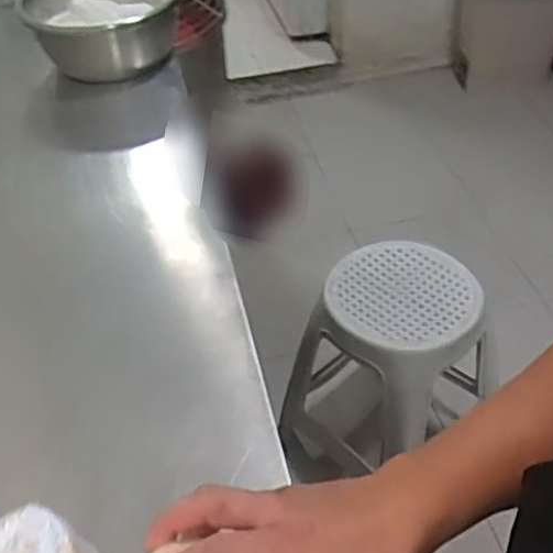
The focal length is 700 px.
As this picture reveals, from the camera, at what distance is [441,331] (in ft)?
3.815

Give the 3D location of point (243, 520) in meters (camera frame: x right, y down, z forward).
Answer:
(-0.020, 0.145, 0.414)

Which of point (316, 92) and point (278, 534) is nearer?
point (278, 534)

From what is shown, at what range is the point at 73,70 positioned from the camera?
1.138 m

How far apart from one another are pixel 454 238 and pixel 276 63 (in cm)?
114.7

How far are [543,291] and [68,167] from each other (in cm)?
139.9

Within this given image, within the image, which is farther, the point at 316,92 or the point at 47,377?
the point at 316,92

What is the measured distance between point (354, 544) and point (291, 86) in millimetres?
2180

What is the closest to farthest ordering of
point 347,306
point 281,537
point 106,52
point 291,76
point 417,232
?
point 281,537 → point 106,52 → point 347,306 → point 417,232 → point 291,76

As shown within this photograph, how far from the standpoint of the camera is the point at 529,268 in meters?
1.943

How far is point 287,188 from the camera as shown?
197.3 centimetres

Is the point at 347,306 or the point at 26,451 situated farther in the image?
the point at 347,306

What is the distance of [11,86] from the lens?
1.154 m

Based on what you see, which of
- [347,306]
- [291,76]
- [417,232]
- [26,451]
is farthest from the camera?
[291,76]

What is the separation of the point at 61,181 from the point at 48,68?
27.9 centimetres

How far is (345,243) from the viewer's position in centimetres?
197.9

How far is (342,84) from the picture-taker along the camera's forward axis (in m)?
2.495

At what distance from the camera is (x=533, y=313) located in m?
1.878

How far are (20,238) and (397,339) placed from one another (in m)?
0.607

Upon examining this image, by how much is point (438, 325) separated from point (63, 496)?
647 mm

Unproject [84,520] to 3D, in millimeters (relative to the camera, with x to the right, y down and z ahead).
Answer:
(-279, 353, 997)

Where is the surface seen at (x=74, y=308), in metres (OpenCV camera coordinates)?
(-0.295, 0.046, 1.008)

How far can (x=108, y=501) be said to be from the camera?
1017 millimetres
